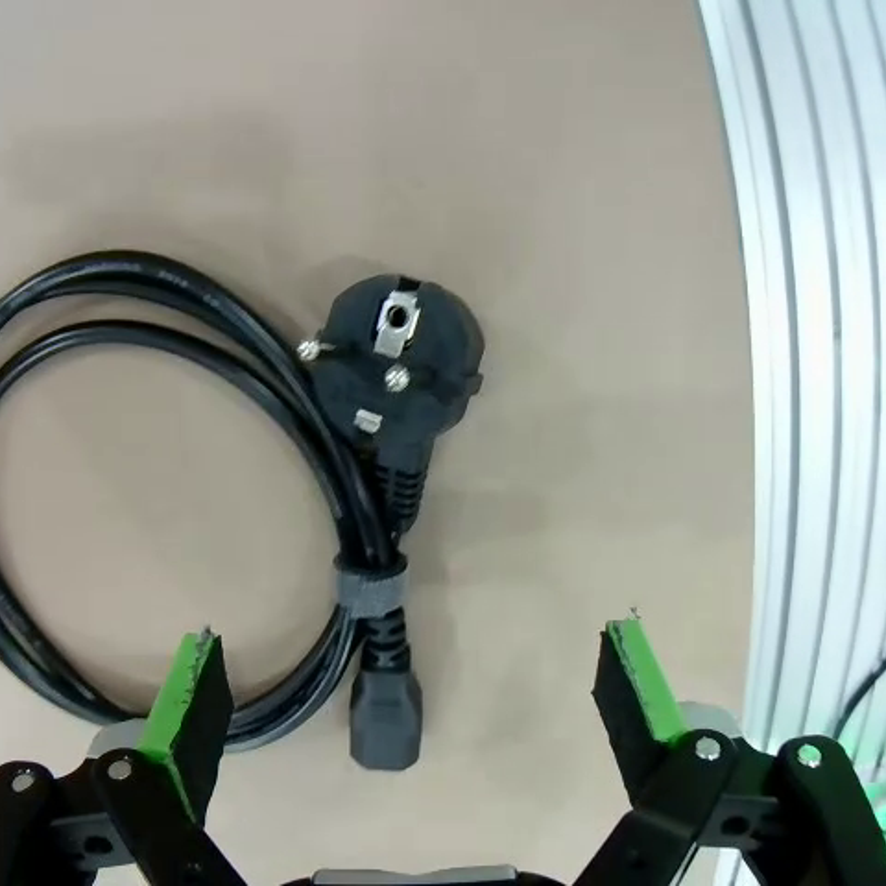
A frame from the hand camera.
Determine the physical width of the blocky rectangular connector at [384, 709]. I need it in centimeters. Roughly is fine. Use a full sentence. The blocky rectangular connector at [384, 709] is roughly 2 centimeters across.
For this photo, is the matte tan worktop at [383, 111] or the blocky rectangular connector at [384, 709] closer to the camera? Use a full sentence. In this photo, of the matte tan worktop at [383, 111] and the blocky rectangular connector at [384, 709], the one closer to the camera is the matte tan worktop.
